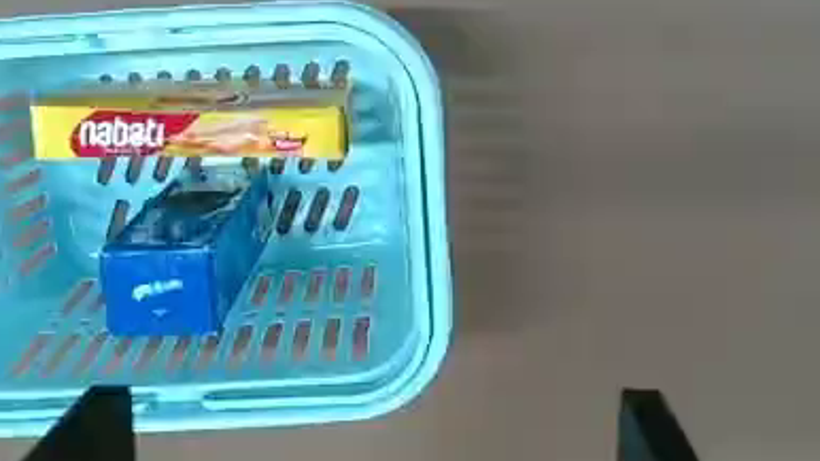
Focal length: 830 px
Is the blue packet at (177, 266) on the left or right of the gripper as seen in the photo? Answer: left
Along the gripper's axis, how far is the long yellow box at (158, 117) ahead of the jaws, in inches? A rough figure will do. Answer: 14 in
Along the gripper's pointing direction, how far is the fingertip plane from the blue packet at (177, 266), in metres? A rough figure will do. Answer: 0.29 m
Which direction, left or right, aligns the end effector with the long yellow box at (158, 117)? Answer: left
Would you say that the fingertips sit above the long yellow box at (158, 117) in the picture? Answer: no
